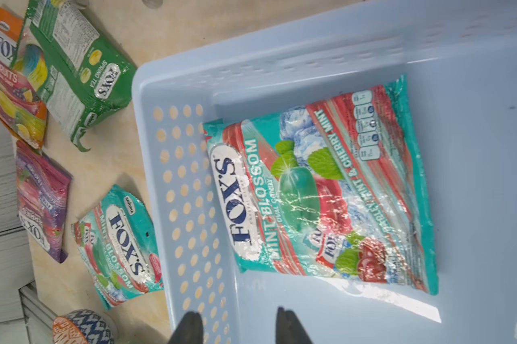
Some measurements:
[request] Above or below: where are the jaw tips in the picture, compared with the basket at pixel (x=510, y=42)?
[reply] below
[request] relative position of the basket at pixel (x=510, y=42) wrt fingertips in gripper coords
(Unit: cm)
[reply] 14.0 cm to the right, 7.7 cm up, 9.2 cm forward
